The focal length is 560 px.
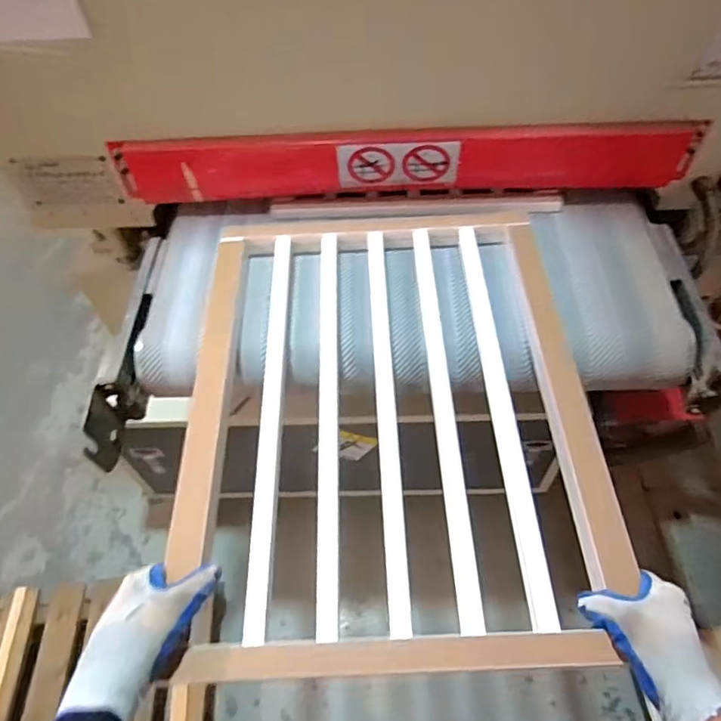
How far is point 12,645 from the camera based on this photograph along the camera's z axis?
1.384 metres

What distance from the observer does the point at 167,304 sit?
841mm

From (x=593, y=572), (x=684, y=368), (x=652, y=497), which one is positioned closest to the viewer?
(x=593, y=572)

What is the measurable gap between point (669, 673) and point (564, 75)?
0.866 m

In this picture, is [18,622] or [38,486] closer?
[18,622]

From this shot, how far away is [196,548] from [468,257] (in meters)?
0.540

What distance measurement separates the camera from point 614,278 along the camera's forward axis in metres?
0.839

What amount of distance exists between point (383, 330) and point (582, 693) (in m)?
1.129

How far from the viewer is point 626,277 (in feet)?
2.746

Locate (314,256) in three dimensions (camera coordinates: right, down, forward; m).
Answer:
(-0.073, -0.165, 0.884)

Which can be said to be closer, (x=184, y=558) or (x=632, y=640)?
(x=632, y=640)

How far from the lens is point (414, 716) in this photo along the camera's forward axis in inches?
51.43

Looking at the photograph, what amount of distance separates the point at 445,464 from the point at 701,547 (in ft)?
4.202

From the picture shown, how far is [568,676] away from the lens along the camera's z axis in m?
1.330

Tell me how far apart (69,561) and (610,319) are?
1.518 meters

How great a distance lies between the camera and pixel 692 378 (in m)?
0.822

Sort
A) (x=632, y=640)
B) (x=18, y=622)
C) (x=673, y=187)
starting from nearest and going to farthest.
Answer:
(x=632, y=640) < (x=673, y=187) < (x=18, y=622)

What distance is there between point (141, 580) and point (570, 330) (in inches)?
24.62

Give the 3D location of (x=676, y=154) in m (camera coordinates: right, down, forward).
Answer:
(0.500, -0.327, 0.881)

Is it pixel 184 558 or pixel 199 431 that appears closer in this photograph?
pixel 184 558

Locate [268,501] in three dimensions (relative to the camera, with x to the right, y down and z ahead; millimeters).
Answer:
(-100, 153, 604)

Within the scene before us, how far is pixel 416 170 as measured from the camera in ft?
2.904

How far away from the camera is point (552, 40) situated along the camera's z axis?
2.931 ft
